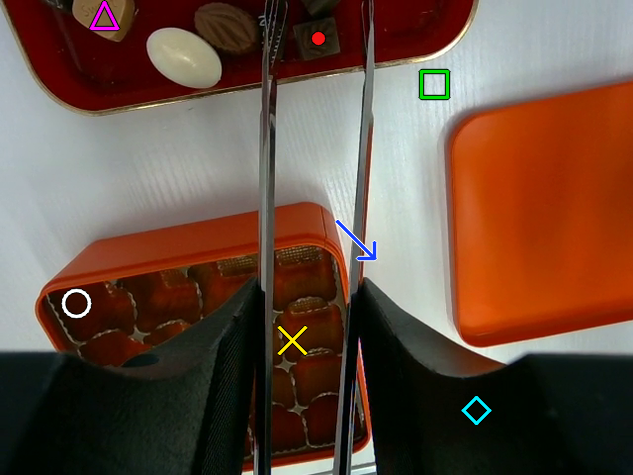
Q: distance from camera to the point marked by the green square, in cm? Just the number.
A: 23.5
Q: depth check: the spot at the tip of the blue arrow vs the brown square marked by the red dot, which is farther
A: spot at the tip of the blue arrow
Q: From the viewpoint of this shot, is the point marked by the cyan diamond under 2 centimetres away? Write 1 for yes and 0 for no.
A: 0
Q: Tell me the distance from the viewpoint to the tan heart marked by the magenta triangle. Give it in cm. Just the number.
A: 20.0
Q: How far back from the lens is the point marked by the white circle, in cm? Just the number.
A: 24.0
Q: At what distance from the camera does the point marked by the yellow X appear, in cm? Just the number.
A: 26.1
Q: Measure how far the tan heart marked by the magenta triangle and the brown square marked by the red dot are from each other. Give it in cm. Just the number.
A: 11.2
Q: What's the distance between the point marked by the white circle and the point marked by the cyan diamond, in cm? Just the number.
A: 25.9
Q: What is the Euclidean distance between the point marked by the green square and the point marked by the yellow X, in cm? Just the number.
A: 18.7
